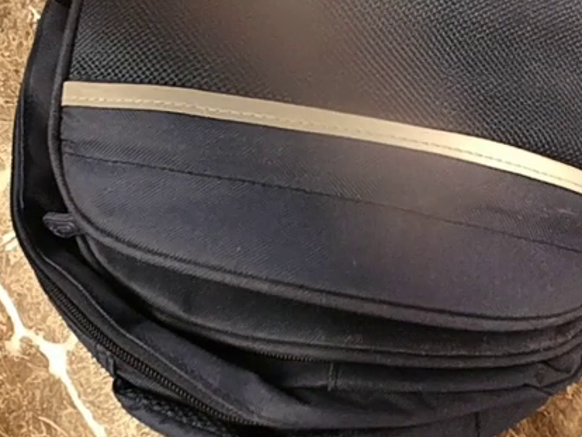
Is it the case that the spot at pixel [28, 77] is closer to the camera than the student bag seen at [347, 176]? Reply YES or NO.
NO.

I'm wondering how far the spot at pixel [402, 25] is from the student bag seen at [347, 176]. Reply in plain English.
Straight-line distance, the student bag seen at [347, 176] to the spot at pixel [402, 25]: 0.055 meters.

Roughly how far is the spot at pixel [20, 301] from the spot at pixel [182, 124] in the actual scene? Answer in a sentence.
The straight-line distance between the spot at pixel [20, 301] and the spot at pixel [182, 124] is 0.148 meters.

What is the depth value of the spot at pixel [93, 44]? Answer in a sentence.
In camera coordinates, the spot at pixel [93, 44] has a depth of 0.159 meters.

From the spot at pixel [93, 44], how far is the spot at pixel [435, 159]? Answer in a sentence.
The vector from the spot at pixel [93, 44] to the spot at pixel [435, 159] has a length of 0.127 meters.

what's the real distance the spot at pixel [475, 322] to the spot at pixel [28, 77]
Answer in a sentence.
The vector from the spot at pixel [475, 322] to the spot at pixel [28, 77] has a length of 0.227 meters.

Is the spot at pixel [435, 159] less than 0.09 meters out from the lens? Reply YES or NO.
NO.

